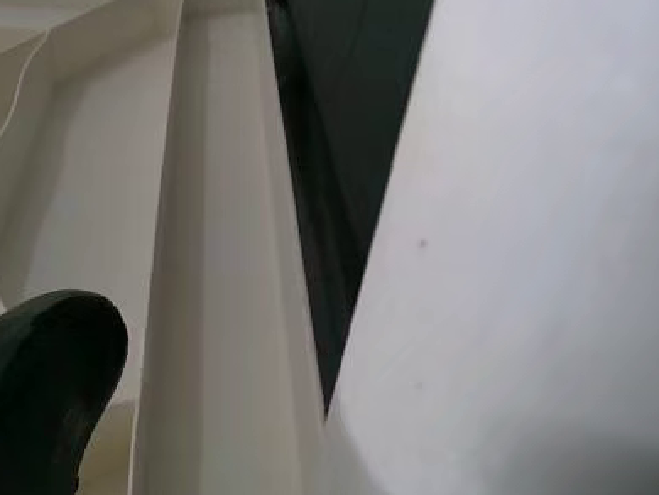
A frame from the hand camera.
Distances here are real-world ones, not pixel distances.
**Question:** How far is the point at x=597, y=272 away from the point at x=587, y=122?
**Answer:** 1.7 cm

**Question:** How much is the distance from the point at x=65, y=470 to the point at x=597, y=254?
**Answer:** 6.5 cm

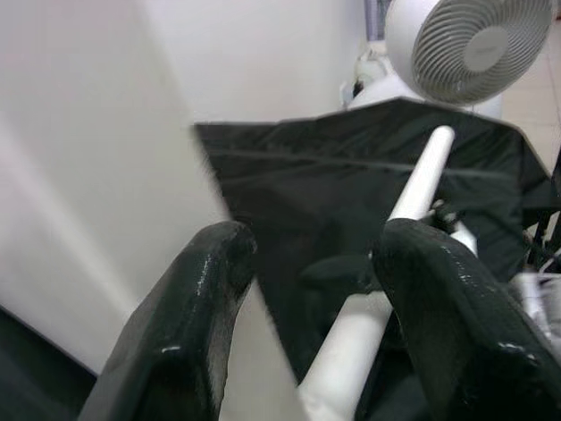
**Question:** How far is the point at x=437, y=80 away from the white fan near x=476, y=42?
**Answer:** 9.1 cm

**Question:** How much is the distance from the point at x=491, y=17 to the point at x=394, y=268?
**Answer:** 74.9 cm

